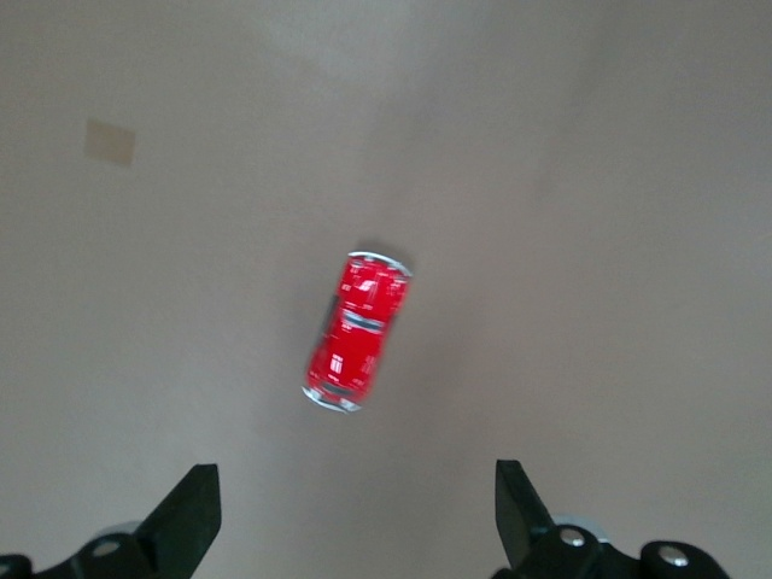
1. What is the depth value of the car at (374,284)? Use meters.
0.31 m
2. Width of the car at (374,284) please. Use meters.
0.04 m
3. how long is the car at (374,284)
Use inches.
5 in
